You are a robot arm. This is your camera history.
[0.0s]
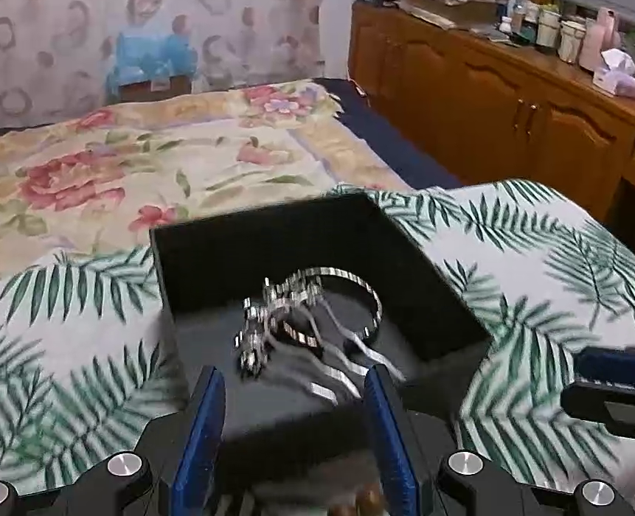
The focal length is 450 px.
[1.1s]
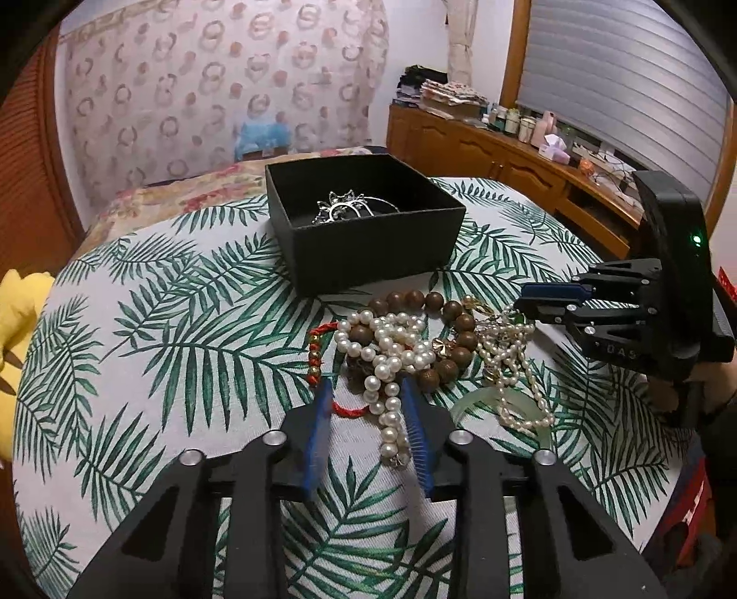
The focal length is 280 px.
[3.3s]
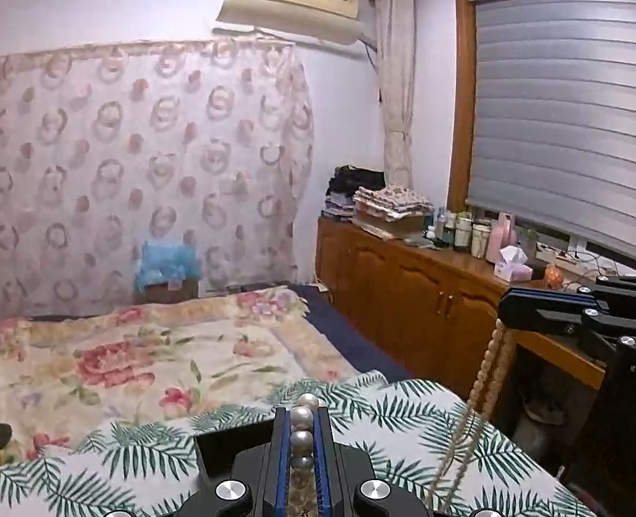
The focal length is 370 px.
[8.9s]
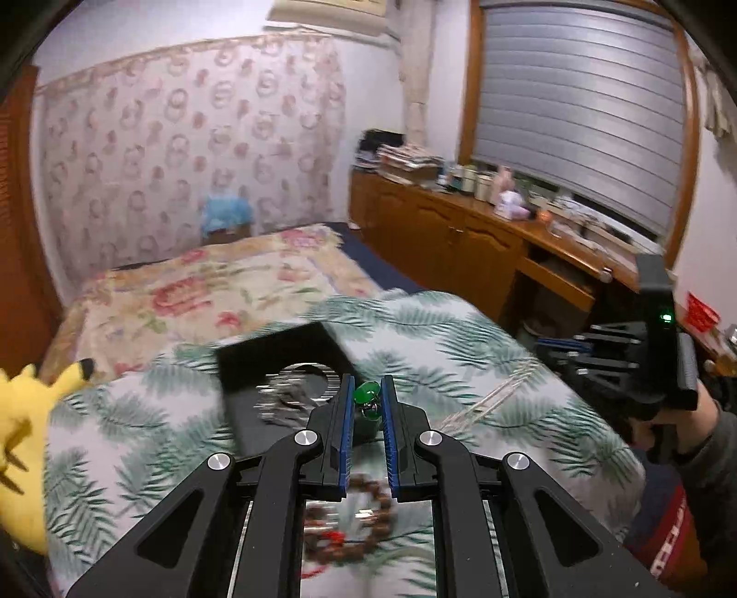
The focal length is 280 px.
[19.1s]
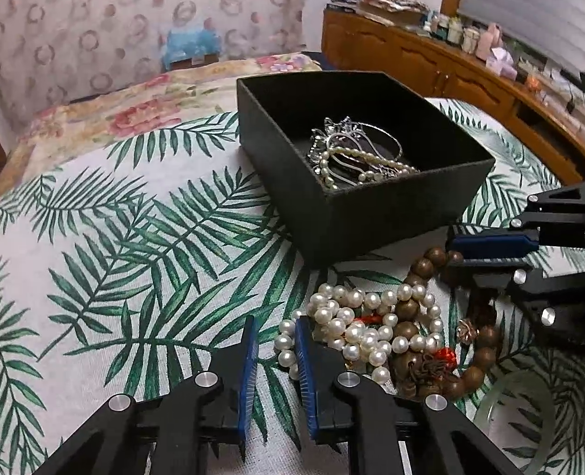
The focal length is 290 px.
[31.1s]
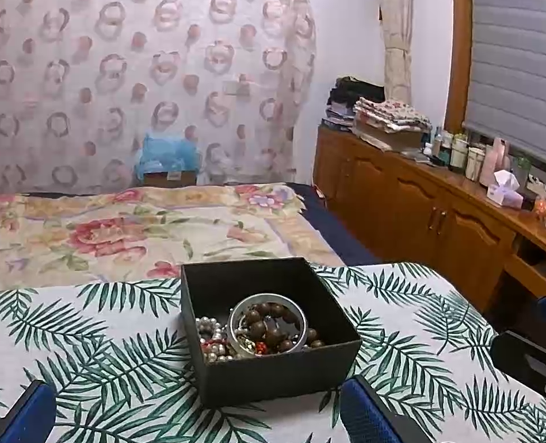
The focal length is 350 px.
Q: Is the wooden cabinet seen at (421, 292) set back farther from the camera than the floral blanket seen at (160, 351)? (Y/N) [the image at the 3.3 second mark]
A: Y
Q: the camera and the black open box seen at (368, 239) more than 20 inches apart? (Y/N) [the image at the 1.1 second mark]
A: N
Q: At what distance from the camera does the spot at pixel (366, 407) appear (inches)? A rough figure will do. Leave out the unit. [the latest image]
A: 4
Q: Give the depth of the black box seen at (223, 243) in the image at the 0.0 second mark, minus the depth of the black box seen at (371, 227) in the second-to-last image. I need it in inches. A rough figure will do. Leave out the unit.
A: 4
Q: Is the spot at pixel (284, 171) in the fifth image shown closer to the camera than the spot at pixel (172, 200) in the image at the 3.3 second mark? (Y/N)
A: Y
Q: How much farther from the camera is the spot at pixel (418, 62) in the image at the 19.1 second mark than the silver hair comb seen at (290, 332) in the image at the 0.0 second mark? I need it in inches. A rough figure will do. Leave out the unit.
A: 37
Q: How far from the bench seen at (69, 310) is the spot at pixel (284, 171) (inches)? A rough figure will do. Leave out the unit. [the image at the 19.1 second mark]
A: 6
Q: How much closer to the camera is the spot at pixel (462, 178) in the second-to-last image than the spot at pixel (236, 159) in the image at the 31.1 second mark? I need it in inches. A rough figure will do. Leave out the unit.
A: 81
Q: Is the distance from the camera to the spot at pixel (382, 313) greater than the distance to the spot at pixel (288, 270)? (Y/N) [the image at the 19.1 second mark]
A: N
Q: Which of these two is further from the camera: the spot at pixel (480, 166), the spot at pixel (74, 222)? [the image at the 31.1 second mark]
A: spot at pixel (480, 166)
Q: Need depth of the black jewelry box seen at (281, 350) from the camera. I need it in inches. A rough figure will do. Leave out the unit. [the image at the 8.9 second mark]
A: 12
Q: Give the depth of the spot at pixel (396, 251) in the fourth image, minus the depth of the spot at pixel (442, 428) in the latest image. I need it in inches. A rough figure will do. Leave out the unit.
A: 65
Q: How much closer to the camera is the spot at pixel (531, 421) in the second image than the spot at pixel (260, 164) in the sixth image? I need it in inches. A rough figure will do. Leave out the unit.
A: 83
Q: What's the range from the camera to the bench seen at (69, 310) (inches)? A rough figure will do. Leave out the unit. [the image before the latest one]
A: 5
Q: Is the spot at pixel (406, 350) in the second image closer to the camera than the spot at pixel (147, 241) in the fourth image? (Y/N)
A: Y
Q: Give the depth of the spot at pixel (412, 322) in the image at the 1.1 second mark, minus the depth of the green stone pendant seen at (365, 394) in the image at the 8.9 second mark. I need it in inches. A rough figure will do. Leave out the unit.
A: 2
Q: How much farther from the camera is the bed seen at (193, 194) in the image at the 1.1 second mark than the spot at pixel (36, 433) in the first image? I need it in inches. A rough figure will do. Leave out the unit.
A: 30
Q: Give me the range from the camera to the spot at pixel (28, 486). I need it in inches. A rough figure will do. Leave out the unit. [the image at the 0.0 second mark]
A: 6
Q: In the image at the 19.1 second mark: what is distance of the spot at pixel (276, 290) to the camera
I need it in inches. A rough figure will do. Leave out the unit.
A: 6
